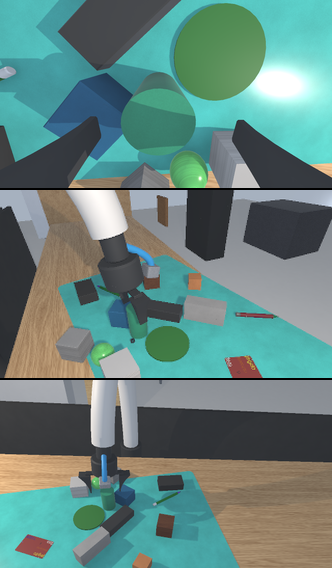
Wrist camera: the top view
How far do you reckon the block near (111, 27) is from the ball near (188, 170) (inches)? 5.8
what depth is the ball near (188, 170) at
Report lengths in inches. 5.1
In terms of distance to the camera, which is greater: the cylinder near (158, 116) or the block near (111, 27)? block
